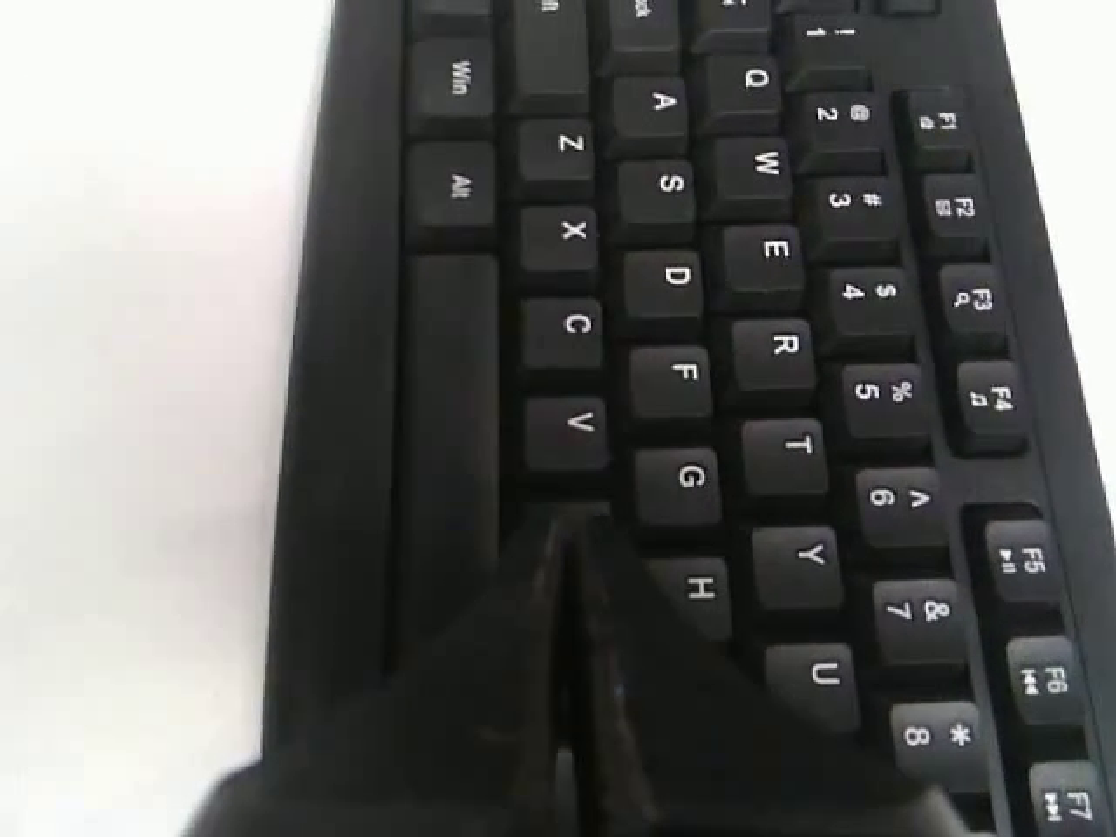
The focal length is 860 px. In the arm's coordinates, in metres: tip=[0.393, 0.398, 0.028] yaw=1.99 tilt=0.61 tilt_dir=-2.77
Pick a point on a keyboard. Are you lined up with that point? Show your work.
Keyboard: pixel (691, 271)
Going straight down, the gripper lands at: (558, 622)
Offset right in the image ≈ 0.024 m
Offset up in the image ≈ 0.063 m
Image right, in the arm's axes = (cos(yaw), sin(yaw)) = (cos(1.99), sin(1.99)) = (-0.407, 0.913)
Image up, in the arm's axes = (-sin(yaw), cos(yaw)) = (-0.913, -0.407)
Move = offset right * image right + offset up * image up = 0.024 * (-0.407, 0.913) + 0.063 * (-0.913, -0.407) = (-0.067, -0.004) m
Goal = tip + move = (0.393, 0.398) + (-0.067, -0.004) = (0.326, 0.394) m
Length of the move = sqrt((-0.067)^2 + (-0.004)^2) = 0.067 m
Lined up (within 0.02 m)? 0.067 >= 0.02, so no
